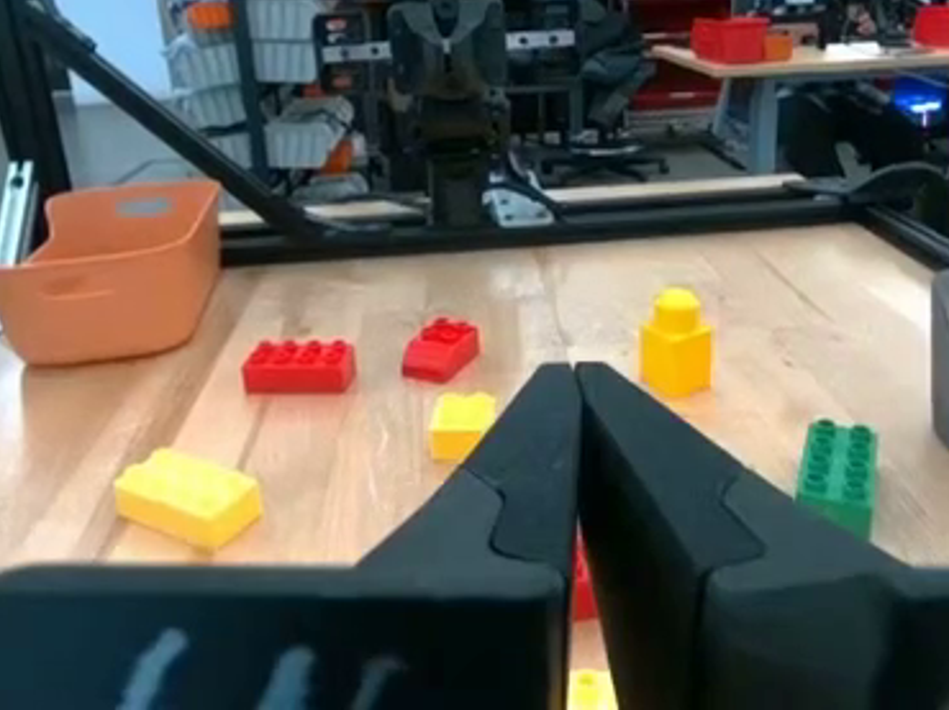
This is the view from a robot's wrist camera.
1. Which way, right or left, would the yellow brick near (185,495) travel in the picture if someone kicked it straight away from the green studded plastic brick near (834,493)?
left
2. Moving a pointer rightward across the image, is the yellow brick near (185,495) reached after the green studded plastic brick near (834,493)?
no
